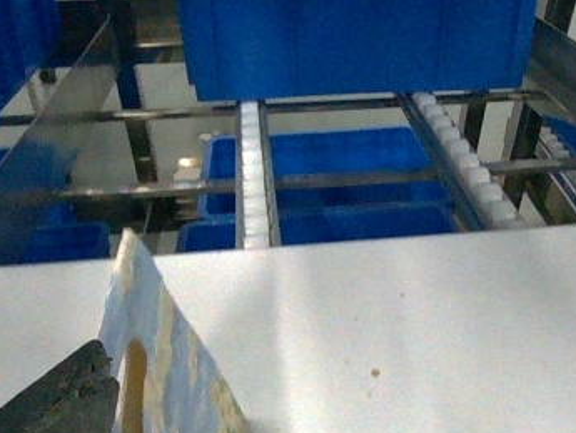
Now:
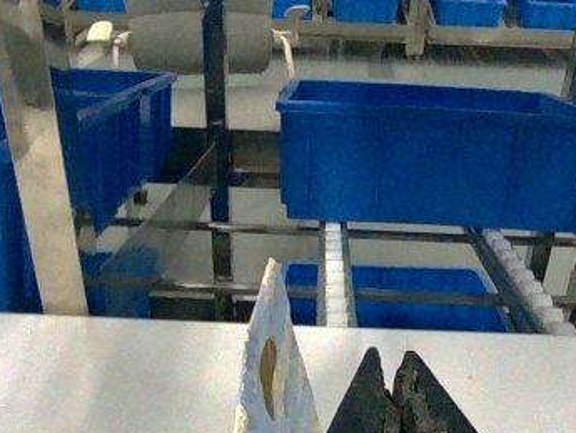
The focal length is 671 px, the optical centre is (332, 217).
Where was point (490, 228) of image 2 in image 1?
[421, 91]
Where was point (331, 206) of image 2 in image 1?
[245, 84]
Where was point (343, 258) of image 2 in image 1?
[261, 145]
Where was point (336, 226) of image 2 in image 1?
[252, 106]
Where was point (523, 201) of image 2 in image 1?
[455, 60]
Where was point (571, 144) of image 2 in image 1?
out of view
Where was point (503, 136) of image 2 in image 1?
out of view
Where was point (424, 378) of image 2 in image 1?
on the gripper
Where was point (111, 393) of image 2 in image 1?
out of view
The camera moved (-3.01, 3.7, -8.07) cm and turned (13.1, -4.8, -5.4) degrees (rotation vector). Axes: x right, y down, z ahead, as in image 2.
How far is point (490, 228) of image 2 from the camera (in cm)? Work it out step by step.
Match in image 1: (421, 91)
Lens distortion: small
Without the rotation = (421, 91) rotated by (-13.1, 4.8, 5.4) degrees = (482, 257)
Disparity in y = 257 - 228 = 29 px
Pixels from centre = 257 - 217 = 40 px
Depth = (focal length * move down - pixels from centre * move ahead) / disparity = (671 * 3.7 - 40 * (-8.07)) / 29 = (2482.7 - (-322.8)) / 29 = 2805.5 / 29 = 96.7 cm
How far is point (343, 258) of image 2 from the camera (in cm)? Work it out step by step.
Match in image 1: (261, 145)
Lens distortion: small
Without the rotation = (261, 145) rotated by (-13.1, 4.8, 5.4) degrees = (317, 295)
Disparity in y = 295 - 258 = 37 px
Pixels from centre = 295 - 217 = 78 px
Depth = (focal length * move down - pixels from centre * move ahead) / disparity = (671 * 3.7 - 78 * (-8.07)) / 37 = (2482.7 - (-629.46)) / 37 = 3112.16 / 37 = 84.1 cm
